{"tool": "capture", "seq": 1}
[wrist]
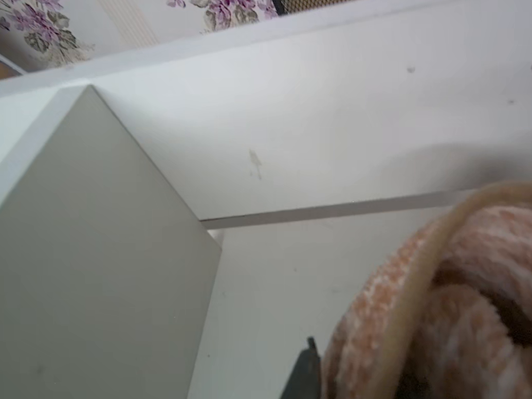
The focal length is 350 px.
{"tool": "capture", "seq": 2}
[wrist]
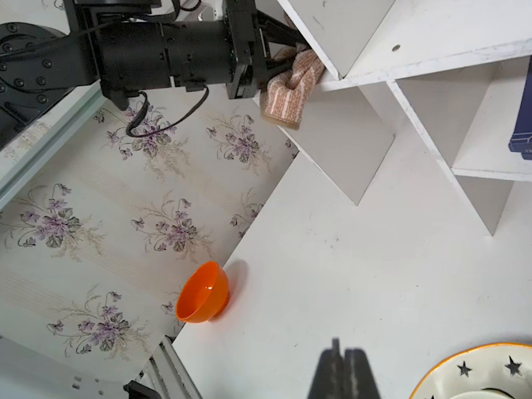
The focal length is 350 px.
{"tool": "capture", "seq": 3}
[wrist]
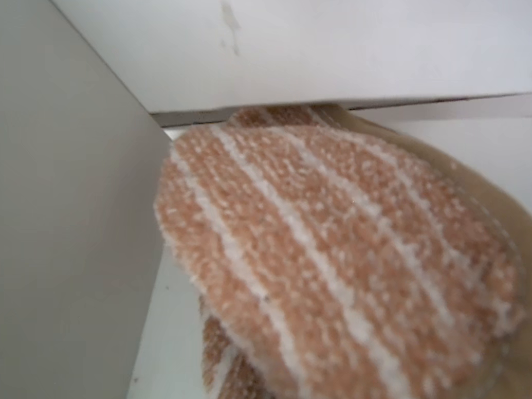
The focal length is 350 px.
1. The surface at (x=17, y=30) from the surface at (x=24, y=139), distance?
~2.3 centimetres
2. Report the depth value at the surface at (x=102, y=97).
~11.0 centimetres
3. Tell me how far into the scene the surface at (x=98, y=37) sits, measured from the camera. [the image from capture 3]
~10.2 centimetres
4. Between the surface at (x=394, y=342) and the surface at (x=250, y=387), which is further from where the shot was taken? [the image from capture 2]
the surface at (x=250, y=387)
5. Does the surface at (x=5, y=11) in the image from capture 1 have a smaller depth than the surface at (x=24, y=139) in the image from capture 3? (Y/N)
N
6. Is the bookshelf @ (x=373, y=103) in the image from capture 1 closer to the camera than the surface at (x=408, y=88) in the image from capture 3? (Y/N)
N
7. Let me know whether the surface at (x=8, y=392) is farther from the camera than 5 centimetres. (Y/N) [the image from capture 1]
Y
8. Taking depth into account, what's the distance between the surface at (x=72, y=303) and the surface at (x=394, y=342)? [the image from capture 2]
~59.8 centimetres
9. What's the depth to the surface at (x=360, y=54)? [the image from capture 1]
~10.7 centimetres
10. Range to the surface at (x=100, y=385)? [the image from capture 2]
~45.6 centimetres
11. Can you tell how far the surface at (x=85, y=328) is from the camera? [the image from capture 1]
~12.4 centimetres
